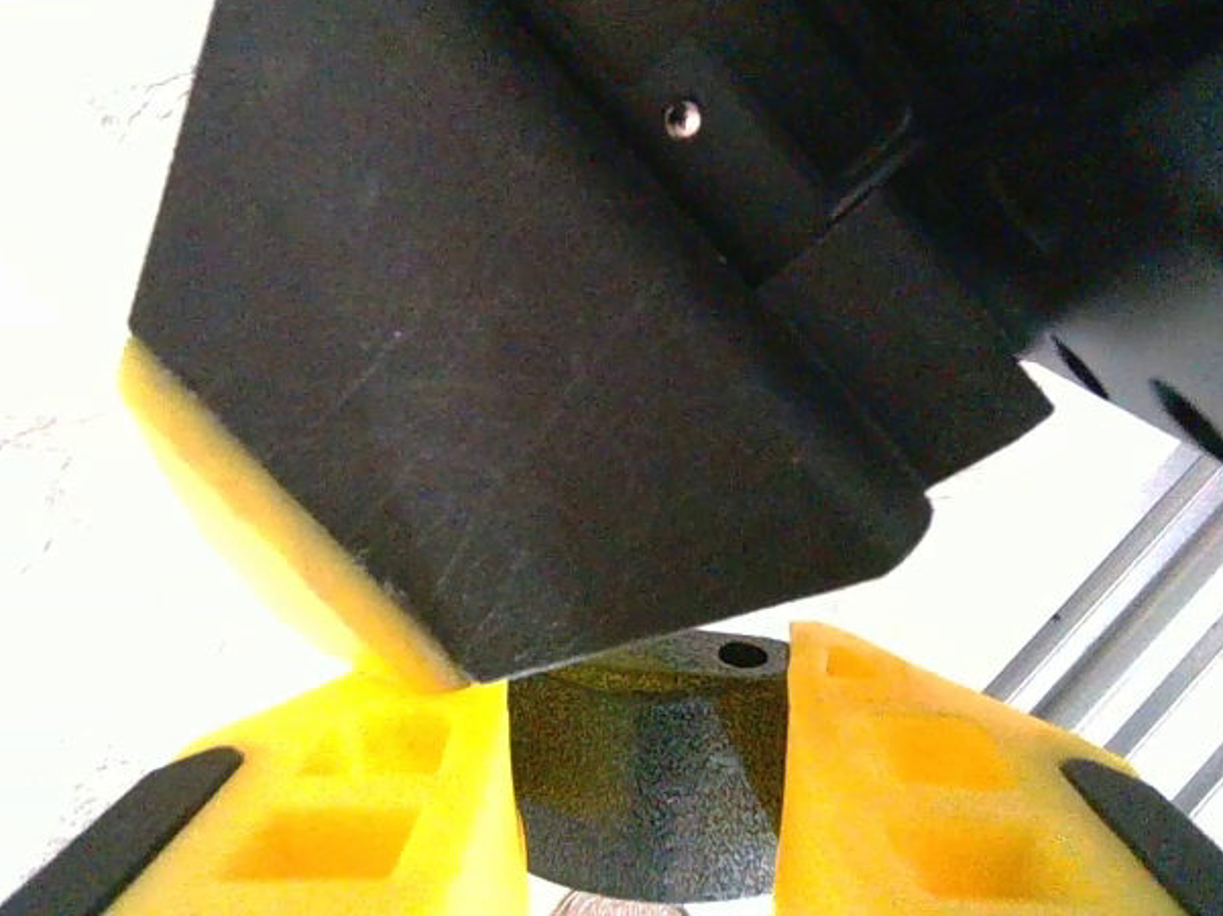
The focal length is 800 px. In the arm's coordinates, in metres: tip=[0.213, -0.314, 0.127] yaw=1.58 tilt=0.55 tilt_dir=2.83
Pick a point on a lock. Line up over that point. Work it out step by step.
Lock: pixel (650, 813)
Spot straight below the gripper: (650, 672)
Error right in the picture ≈ -0.003 m
Error up in the picture ≈ -0.010 m
Picture right, in the arm's axes = (cos(yaw), sin(yaw)) = (cos(1.58), sin(1.58)) = (-0.009, 1.000)
Picture up, in the arm's axes = (-sin(yaw), cos(yaw)) = (-1.000, -0.009)
Move = error right · picture right + error up · picture up = -0.003 · (-0.009, 1.000) + (-0.010) · (-1.000, -0.009) = (0.010, -0.003) m
Target = tip + move = (0.213, -0.314) + (0.010, -0.003) = (0.223, -0.317) m
Length of the move = √(0.010² + (-0.003)²) = 0.010 m
Lined up before moving (within 0.02 m)? 0.010 < 0.02, so yes
